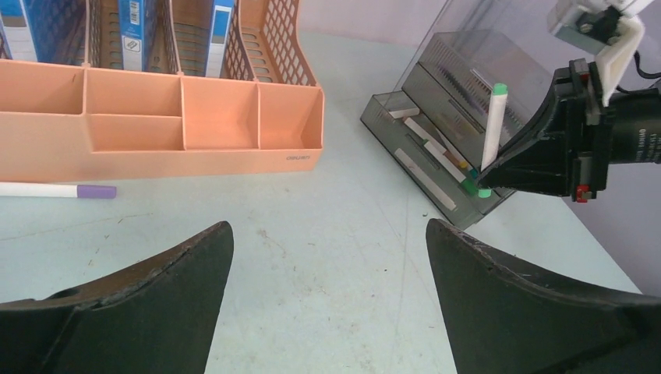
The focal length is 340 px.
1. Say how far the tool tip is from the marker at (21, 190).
Looks like 0.314 meters.
